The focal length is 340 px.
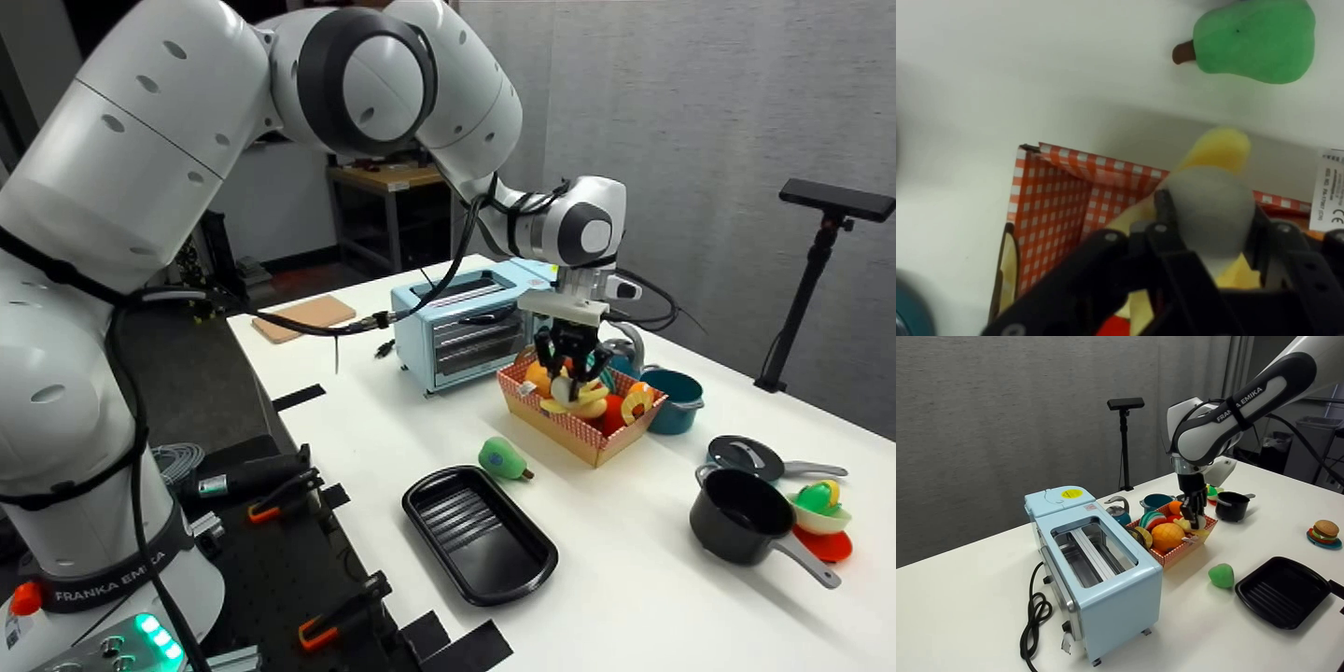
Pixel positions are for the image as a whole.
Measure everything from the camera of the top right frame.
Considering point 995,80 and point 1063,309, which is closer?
point 1063,309

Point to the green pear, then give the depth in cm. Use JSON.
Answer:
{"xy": [1254, 44], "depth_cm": 22.7}

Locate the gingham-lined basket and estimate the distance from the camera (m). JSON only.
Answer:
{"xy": [1047, 212], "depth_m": 0.232}

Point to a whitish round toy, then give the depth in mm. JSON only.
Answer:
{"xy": [1214, 198], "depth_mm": 154}

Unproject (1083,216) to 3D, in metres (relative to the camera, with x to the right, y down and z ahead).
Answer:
(-0.030, 0.040, 0.286)

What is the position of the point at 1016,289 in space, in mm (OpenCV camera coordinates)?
(-58, 68, 196)

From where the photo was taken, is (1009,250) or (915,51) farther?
(915,51)

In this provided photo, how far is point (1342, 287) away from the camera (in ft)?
0.37

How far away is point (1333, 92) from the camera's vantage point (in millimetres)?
264

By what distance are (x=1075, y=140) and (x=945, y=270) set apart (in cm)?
16.6

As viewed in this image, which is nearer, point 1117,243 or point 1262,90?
point 1117,243

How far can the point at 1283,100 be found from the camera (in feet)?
0.88

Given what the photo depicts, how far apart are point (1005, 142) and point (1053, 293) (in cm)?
22.1

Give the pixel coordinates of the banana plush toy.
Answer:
(1219, 145)

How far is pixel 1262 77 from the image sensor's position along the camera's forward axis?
23.6 cm

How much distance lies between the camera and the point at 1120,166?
0.623 feet

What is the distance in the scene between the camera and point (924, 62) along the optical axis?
0.958 feet

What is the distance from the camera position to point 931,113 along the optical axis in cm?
29.7

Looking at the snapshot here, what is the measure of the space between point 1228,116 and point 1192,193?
5.46 inches

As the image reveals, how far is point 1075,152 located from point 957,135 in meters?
0.15

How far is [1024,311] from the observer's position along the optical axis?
0.09m
